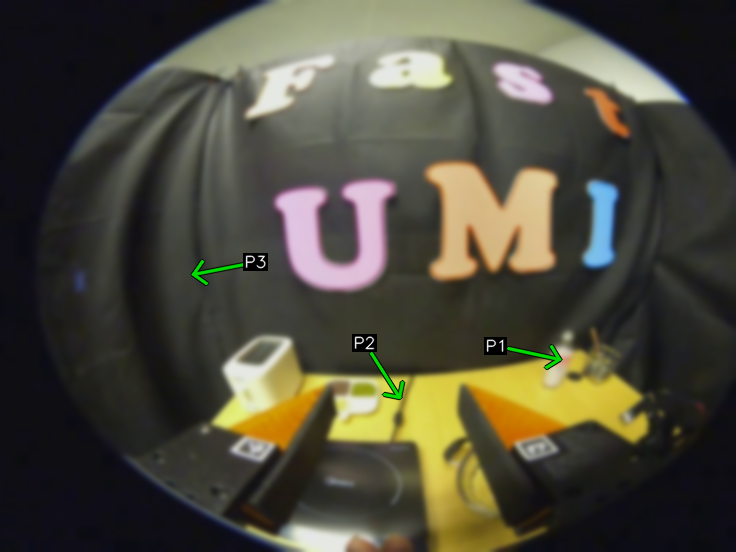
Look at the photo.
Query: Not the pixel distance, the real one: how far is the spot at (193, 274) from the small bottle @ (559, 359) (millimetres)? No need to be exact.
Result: 1049
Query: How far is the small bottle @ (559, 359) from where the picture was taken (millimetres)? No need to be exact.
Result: 438
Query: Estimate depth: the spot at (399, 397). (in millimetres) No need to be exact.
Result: 559
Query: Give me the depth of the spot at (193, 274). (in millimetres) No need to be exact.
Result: 609
